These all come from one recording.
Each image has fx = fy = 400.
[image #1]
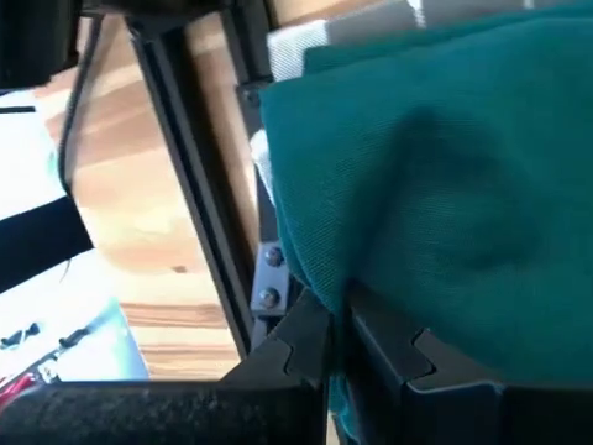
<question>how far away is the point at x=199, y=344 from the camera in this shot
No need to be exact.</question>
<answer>Looks like 12 in.</answer>
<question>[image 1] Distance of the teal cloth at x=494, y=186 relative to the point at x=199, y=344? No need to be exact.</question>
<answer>Estimated: 10 in.</answer>
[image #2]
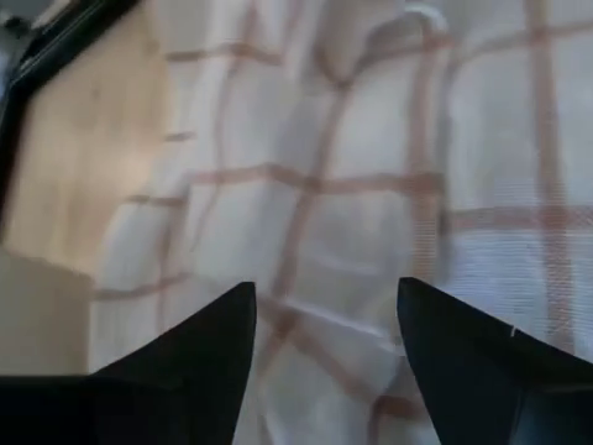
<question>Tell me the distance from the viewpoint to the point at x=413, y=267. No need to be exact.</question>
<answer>Approximately 5 in.</answer>
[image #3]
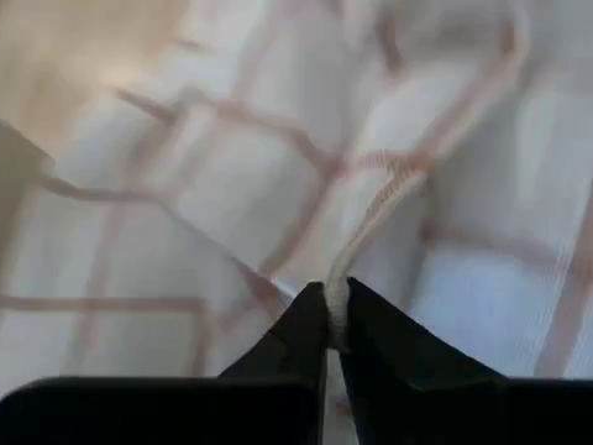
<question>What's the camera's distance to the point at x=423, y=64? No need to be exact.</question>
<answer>It's roughly 6 in from the lens.</answer>
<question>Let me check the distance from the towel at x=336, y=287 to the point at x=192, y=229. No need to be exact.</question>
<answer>Around 4 in, point to point.</answer>
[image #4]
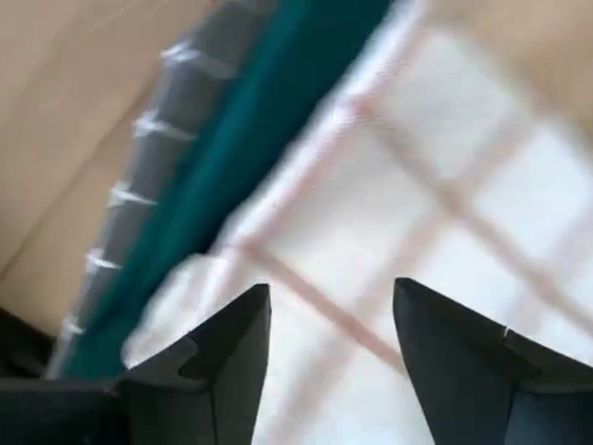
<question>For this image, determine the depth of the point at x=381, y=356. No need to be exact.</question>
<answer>Somewhere near 11 in.</answer>
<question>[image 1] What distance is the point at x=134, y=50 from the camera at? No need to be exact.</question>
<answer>Roughly 9 in from the viewpoint.</answer>
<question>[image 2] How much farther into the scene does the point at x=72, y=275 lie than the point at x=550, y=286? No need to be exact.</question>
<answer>5 in, approximately.</answer>
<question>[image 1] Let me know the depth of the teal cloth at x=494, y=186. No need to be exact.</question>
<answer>The camera is 5 in from the teal cloth at x=494, y=186.</answer>
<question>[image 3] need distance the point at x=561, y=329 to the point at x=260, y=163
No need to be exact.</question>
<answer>The distance is about 5 in.</answer>
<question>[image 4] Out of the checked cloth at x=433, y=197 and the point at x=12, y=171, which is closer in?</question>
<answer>Should be the point at x=12, y=171.</answer>
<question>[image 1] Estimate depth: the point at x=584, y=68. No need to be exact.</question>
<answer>That's 5 in.</answer>
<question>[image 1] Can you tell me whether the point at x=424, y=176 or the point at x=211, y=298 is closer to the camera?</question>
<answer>The nearer one is the point at x=424, y=176.</answer>
